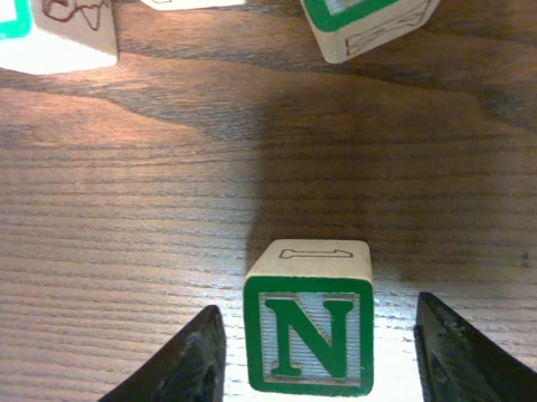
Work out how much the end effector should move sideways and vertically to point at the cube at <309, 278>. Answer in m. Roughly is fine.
right: 0.00, up: 0.02
